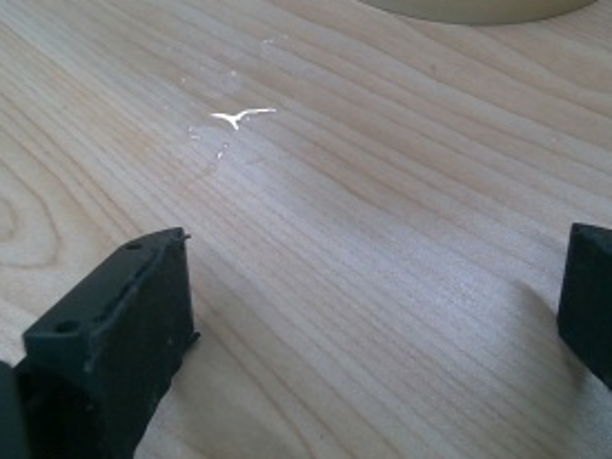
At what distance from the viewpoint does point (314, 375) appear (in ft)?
0.323

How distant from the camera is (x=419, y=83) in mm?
134

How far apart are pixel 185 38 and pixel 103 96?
0.030 meters

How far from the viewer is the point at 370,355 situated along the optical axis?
100mm

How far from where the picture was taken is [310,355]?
10.0 cm

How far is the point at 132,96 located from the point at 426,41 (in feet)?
0.283

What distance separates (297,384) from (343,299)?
0.066 ft

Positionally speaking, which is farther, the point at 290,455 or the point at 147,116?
the point at 147,116

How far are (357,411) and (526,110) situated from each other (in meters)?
0.090

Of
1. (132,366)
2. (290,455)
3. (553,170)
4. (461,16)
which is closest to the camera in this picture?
(132,366)

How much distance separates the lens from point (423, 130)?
0.126m

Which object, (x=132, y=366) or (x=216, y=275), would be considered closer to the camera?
(x=132, y=366)

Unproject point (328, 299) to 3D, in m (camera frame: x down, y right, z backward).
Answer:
(0.015, 0.005, -0.106)

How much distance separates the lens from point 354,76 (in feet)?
0.446

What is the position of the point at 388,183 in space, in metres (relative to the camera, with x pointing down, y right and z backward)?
(-0.011, 0.021, -0.119)

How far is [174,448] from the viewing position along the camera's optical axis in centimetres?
9.3

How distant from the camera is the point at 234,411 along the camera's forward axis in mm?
96

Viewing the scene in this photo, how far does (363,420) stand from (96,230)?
74mm

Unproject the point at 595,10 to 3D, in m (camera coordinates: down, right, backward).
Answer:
(-0.069, 0.091, -0.144)

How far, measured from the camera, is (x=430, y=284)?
106 millimetres

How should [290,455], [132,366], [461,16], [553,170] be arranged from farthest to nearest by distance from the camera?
[461,16], [553,170], [290,455], [132,366]

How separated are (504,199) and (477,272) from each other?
21mm

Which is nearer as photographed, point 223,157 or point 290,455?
point 290,455
